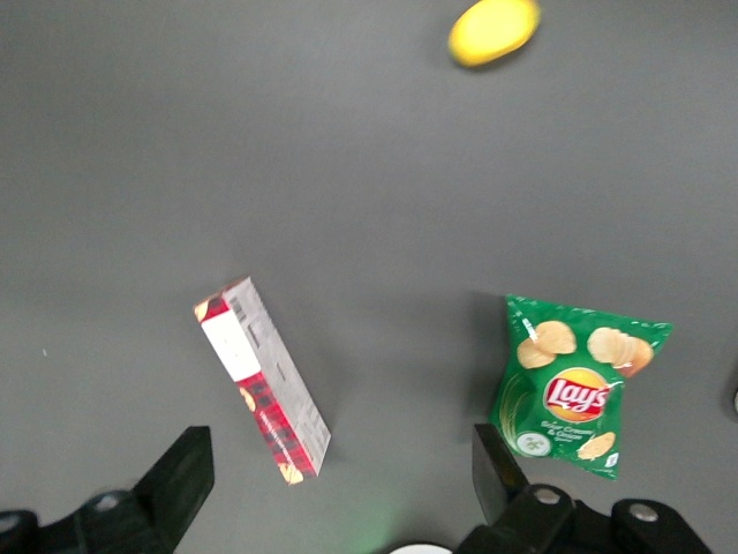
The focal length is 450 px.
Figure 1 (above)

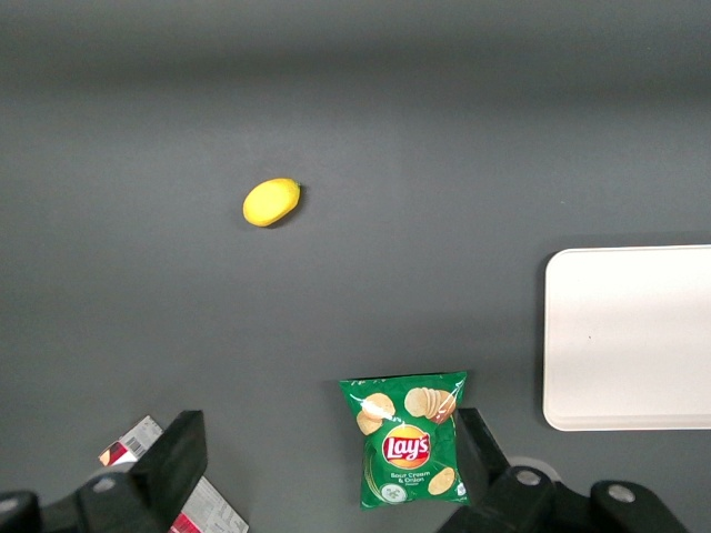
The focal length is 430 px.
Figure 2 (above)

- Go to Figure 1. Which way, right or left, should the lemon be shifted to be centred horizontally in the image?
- left
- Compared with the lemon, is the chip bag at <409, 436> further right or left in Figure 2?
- right
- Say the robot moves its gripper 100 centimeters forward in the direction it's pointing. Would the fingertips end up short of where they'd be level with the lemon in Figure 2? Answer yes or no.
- no
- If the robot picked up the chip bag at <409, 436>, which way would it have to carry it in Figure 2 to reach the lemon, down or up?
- up
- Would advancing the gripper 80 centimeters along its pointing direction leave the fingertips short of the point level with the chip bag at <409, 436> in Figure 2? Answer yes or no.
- no
